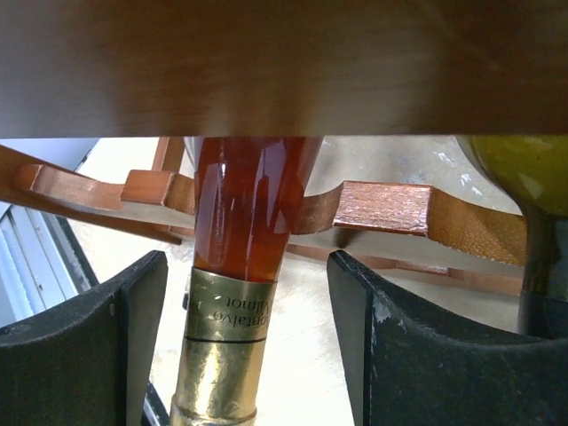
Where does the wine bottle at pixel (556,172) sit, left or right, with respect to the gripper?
right
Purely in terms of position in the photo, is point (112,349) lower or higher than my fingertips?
lower
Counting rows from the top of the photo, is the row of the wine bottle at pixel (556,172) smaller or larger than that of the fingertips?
smaller
